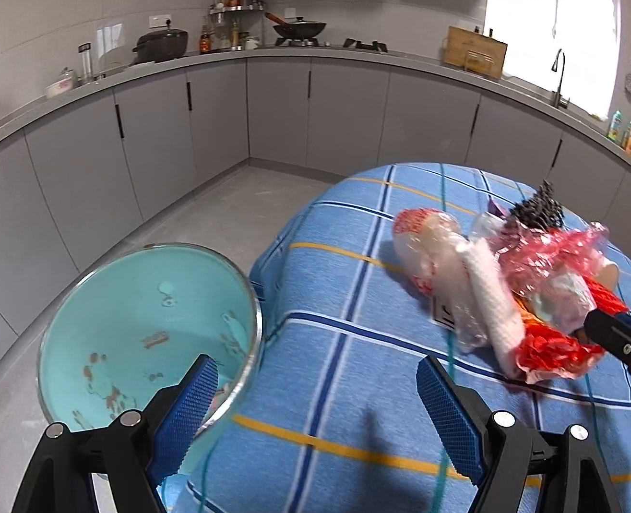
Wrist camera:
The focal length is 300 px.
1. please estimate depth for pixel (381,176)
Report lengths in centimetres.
~38.4cm
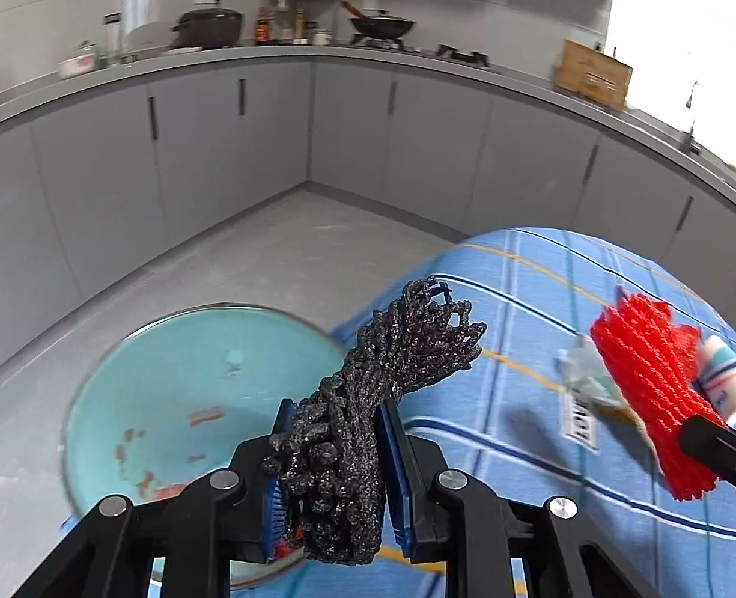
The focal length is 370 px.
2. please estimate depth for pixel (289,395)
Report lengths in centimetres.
~33.7cm
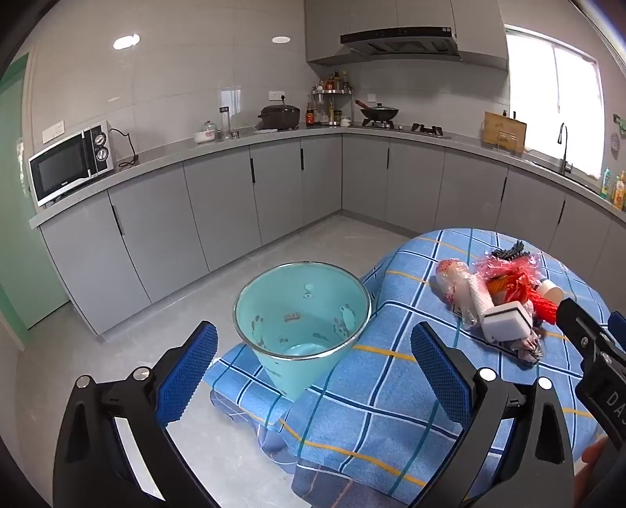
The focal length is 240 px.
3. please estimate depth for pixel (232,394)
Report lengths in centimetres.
~45.8cm
